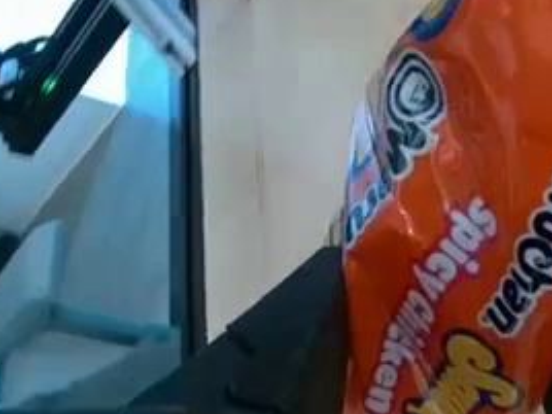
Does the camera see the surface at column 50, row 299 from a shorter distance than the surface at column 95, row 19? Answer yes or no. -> no
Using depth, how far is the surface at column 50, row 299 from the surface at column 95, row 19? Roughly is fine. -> about 38 centimeters
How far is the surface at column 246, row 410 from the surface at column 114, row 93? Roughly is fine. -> about 326 centimeters
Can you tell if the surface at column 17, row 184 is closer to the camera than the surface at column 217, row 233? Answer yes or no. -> no
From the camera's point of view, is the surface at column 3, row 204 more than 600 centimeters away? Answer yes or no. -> no
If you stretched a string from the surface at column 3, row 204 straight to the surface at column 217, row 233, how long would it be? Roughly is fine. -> about 352 centimeters
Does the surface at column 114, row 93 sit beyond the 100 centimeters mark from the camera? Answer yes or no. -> yes
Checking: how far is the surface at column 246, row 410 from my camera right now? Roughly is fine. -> about 6 centimeters
